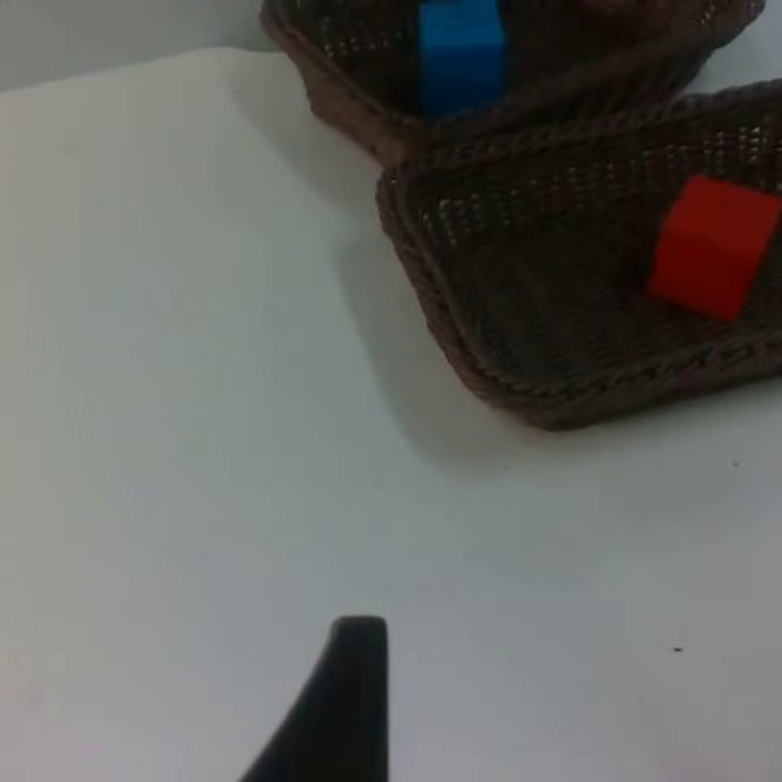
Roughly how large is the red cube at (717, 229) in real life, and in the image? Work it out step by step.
Physical size ≈ 6.7 cm
Edges: (692, 308), (733, 184)
Apparent size = √((733 − 692)² + (308 − 184)²) = 131 px
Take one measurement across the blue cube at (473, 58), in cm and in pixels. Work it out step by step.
Physical size ≈ 5.2 cm
Edges: (421, 58), (505, 58)
Apparent size = 505 − 421 = 84 px
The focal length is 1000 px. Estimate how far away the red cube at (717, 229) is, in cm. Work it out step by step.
Depth = focal length × physical size ÷ apparent size = 1000 × 6.7 ÷ 131 = 51.1 cm
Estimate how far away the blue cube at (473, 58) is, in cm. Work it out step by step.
Depth = focal length × physical size ÷ apparent size = 1000 × 5.2 ÷ 84 = 61.9 cm
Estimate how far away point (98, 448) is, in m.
0.506
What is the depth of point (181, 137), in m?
0.677
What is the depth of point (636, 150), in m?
0.576
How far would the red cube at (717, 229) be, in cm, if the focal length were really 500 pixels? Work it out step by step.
Depth = focal length × physical size ÷ apparent size = 500 × 6.7 ÷ 131 = 25.6 cm
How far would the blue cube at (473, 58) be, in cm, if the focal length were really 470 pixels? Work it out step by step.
Depth = focal length × physical size ÷ apparent size = 470 × 5.2 ÷ 84 = 29.1 cm
